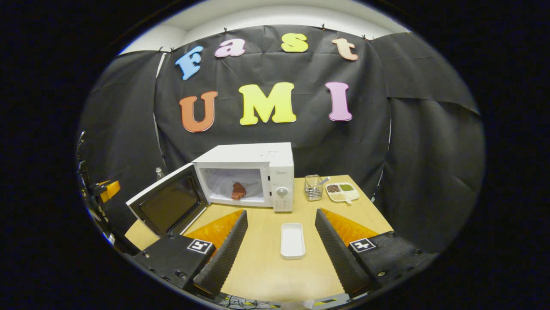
Prompt: Is it the case that the spot at <293, 221> is closer to the camera than the divided dish? Reply YES or NO.
Response: YES

Prompt: distance between the spot at <298, 186> and the spot at <252, 107> in m?
Response: about 0.620 m

Prompt: Find the microwave and give the pixel.
Response: <258, 157>

Prompt: Depth of the spot at <186, 172> from the viewer in m?
Response: about 0.444 m

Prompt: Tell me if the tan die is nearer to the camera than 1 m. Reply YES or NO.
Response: I don't see the tan die anywhere in the frame.

